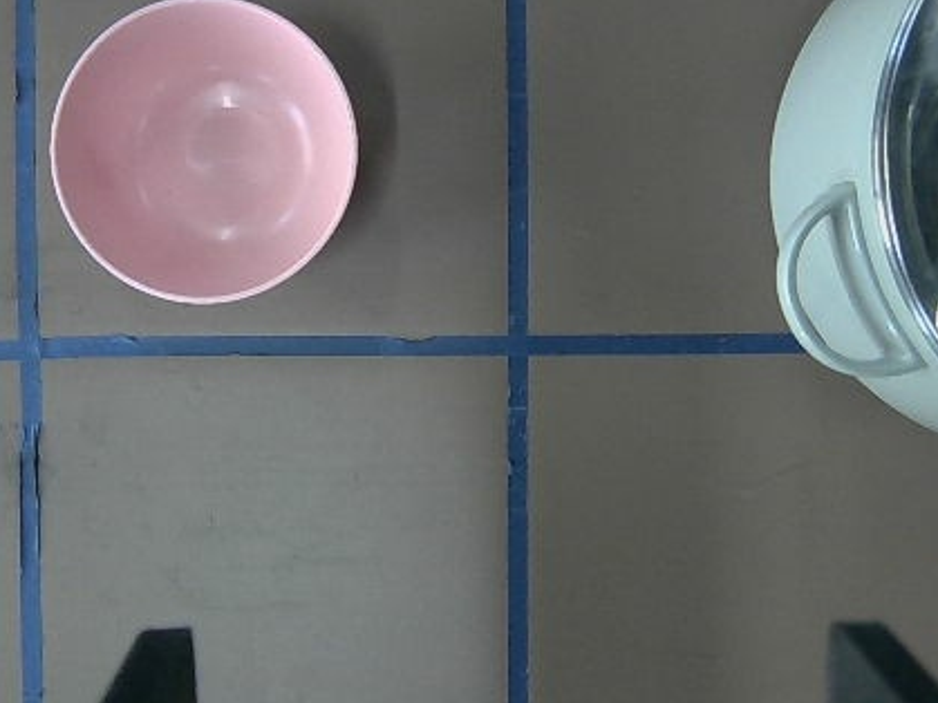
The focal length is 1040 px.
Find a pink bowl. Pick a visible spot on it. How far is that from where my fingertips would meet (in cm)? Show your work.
Where the fingertips would meet: at (504, 650), depth ≈ 16.0 cm
Pink bowl: at (202, 130), depth ≈ 50.2 cm
Forward = object depth - fingertip depth = 50.2 - 16.0 = 34.2 cm
Right of the fingertips ≈ -12.1 cm
Down from the fingertips ≈ -12.8 cm
Straight-line distance = √(forward² + right² + down²) = √(34.2² + (-12.1)² + (-12.8)²) = 38.5 cm
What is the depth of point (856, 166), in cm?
38.2
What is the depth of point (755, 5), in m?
0.50
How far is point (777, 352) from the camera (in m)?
0.50
